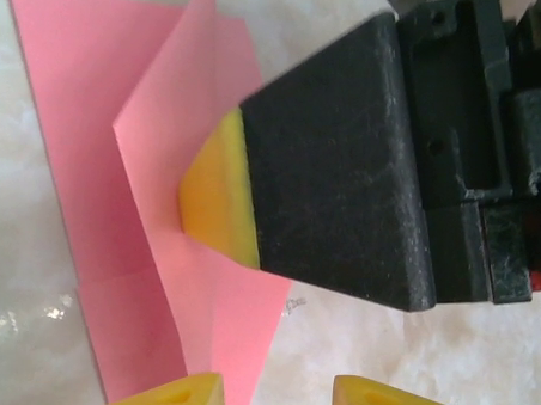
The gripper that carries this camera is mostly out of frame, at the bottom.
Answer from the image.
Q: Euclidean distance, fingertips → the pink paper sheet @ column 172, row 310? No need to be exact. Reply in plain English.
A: Around 67 millimeters, I'd say.
